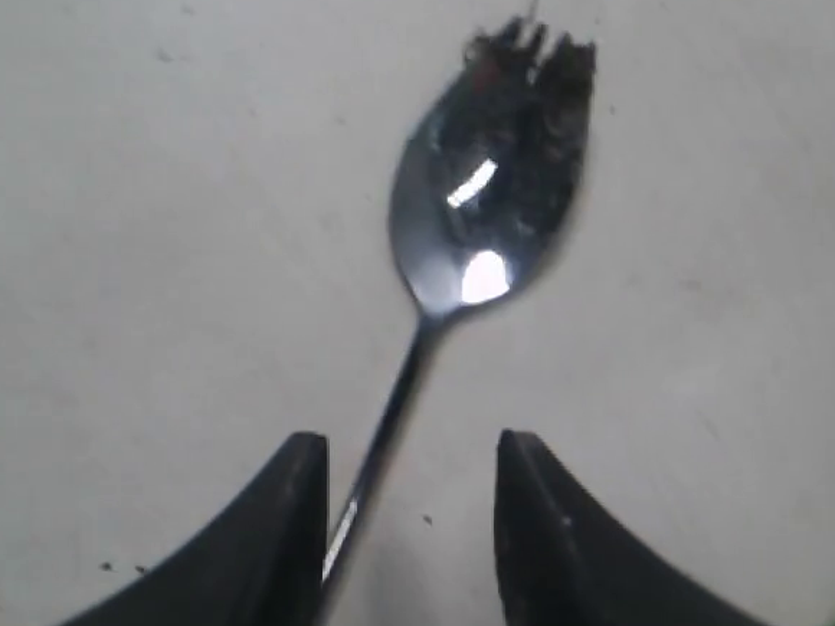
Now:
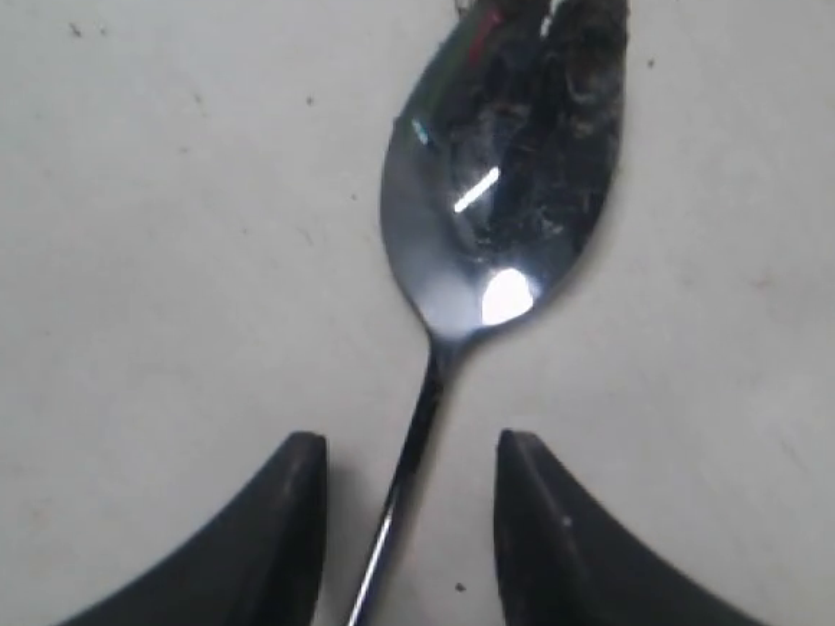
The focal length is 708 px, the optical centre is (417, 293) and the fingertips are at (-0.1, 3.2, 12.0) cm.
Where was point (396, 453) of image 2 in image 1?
[381, 407]
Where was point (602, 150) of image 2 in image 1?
[568, 171]
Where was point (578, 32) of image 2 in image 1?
[556, 83]
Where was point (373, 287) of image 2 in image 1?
[375, 267]
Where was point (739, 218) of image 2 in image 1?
[674, 230]
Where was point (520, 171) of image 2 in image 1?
[503, 183]
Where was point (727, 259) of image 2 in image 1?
[663, 263]
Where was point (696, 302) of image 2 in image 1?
[637, 296]
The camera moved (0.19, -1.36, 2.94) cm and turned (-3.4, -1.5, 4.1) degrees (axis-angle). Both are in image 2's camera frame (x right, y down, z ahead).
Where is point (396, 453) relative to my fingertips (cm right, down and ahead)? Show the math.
In image 1: (381, 407)
Lens distortion: small
Corrected for the turn = (381, 407) rotated by (3.4, 1.5, -4.1) degrees = (406, 366)
Parallax in y = 366 − 453 = -87 px
Pixels from centre = 366 − 293 = 73 px
Depth = (focal length × move down − pixels from centre × move ahead) ÷ parallax = (708 × (-1.36) − 73 × 2.94) ÷ (-87) = (-962.88 − 214.62) ÷ (-87) = -1177.5 ÷ (-87) = 13.5 cm
Right of the camera = (x − centre x) × depth ÷ focal length = (396 − 417) × 13.5 ÷ 708 = -0.4 cm
Down from the camera = (y − centre y) × depth ÷ focal length = (453 − 293) × 13.5 ÷ 708 = 3.1 cm
Offset = (right, down, depth) − fingertips = (-0.4, 3.1, 13.5) − (-0.1, 3.2, 12.0) = (-0.3, -0.1, 1.5) cm
Would the fingertips close on that exact spot? no
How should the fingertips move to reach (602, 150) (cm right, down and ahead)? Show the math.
In image 1: (568, 171)
Lens distortion: small
Corrected for the turn = (568, 171) rotated by (3.4, 1.5, -4.1) degrees = (579, 115)
Parallax in y = 115 − 150 = -35 px
Pixels from centre = 115 − 293 = -178 px
Depth = (focal length × move down − pixels from centre × move ahead) ÷ parallax = (708 × (-1.36) − (-178) × 2.94) ÷ (-35) = (-962.88 − (-523.32)) ÷ (-35) = -439.56 ÷ (-35) = 12.6 cm
Right of the camera = (x − centre x) × depth ÷ focal length = (602 − 417) × 12.6 ÷ 708 = 3.3 cm
Down from the camera = (y − centre y) × depth ÷ focal length = (150 − 293) × 12.6 ÷ 708 = -2.5 cm
Offset = (right, down, depth) − fingertips = (3.3, -2.5, 12.6) − (-0.1, 3.2, 12.0) = (3.4, -5.7, 0.6) cm
Would the fingertips close on that exact spot? no
